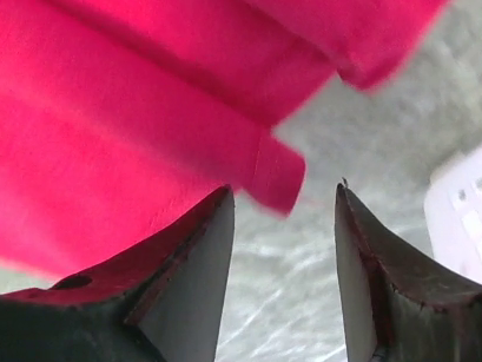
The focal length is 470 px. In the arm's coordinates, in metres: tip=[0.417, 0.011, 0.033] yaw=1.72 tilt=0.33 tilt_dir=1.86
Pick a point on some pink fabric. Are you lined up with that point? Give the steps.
Pink fabric: at (123, 18)
Going straight down, the gripper lands at: (271, 165)
Gap right in the image ~ -0.032 m
Gap up in the image ~ 0.059 m
Image right, in the arm's axes = (cos(yaw), sin(yaw)) = (cos(1.72), sin(1.72)) = (-0.149, 0.989)
Image up, in the arm's axes = (-sin(yaw), cos(yaw)) = (-0.989, -0.149)
Move = gap right * image right + gap up * image up = -0.032 * (-0.149, 0.989) + 0.059 * (-0.989, -0.149) = (-0.054, -0.040) m
Goal = tip + move = (0.417, 0.011) + (-0.054, -0.040) = (0.363, -0.029) m
Distance to move = sqrt((-0.054)**2 + (-0.040)**2) = 0.067 m
Lined up (within 0.02 m)? 0.067 >= 0.02, so no
